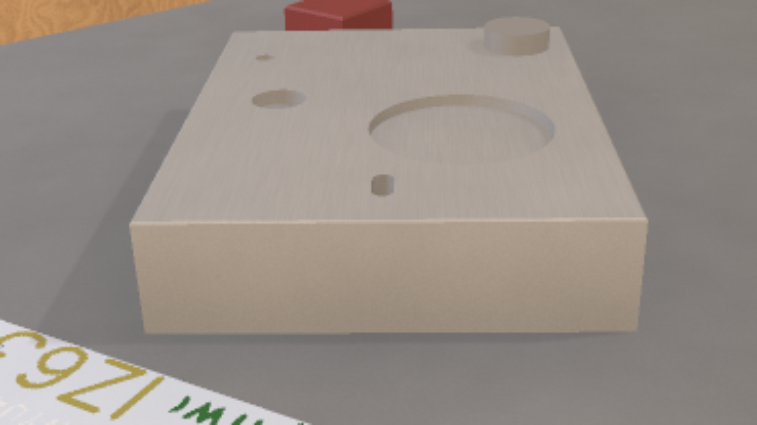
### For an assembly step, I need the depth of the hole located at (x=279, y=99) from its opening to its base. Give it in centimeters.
approx. 0.4 centimetres

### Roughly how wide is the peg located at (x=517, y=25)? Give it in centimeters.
approx. 2.0 centimetres

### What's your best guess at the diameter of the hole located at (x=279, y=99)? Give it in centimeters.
approx. 1.5 centimetres

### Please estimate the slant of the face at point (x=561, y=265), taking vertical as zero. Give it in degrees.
approx. 0°

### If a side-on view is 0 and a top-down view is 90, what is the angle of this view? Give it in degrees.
approx. 27°

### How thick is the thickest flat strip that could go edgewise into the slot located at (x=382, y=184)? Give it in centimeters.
approx. 0.5 centimetres

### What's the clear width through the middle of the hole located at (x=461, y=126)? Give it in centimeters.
approx. 4.7 centimetres

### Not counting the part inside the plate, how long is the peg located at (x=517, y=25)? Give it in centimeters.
approx. 0.6 centimetres

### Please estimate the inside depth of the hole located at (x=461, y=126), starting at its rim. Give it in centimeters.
approx. 0.3 centimetres

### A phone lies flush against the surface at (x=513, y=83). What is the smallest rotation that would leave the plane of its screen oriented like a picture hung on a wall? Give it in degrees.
approx. 90°

